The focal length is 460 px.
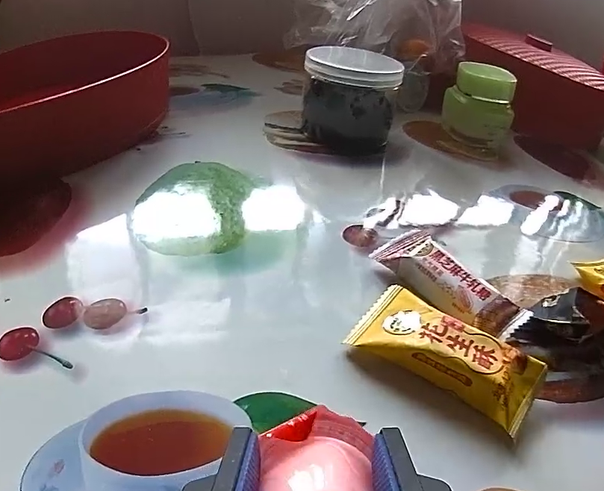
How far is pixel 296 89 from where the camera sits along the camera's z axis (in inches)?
16.28

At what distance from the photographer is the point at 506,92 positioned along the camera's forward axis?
1.098 ft

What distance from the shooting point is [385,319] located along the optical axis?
0.601 ft

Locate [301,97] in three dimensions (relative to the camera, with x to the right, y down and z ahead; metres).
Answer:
(-0.001, -0.134, 0.398)

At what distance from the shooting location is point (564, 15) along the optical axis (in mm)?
552

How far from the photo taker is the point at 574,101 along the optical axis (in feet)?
1.255

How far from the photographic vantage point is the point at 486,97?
337 mm

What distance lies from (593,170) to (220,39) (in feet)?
1.403

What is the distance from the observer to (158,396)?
15.6cm

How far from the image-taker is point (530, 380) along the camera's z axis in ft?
0.523

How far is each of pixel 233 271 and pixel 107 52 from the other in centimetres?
30.7

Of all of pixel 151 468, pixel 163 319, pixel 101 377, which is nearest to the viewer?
pixel 151 468

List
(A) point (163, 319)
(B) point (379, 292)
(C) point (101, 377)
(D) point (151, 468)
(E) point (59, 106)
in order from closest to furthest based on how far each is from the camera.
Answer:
(D) point (151, 468) < (C) point (101, 377) < (A) point (163, 319) < (B) point (379, 292) < (E) point (59, 106)

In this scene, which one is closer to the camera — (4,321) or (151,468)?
(151,468)

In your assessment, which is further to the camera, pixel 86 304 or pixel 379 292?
pixel 379 292

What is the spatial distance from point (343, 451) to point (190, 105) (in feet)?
1.077

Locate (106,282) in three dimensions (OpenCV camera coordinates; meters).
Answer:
(-0.091, 0.015, 0.199)

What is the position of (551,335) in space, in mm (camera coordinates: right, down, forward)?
(122, 40, 198)

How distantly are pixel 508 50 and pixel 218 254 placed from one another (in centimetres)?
36.0

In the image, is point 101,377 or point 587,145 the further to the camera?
point 587,145

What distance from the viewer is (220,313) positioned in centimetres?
19.1

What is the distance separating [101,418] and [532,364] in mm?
167

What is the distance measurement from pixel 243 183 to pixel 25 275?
0.135 m
